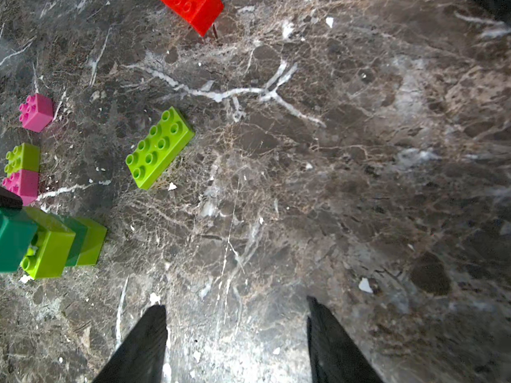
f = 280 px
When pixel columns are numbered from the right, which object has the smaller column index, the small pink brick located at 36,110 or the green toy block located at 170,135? the green toy block
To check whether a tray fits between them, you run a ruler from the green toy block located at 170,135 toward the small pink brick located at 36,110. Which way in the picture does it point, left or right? left
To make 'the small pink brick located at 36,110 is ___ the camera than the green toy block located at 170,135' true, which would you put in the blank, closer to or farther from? farther from
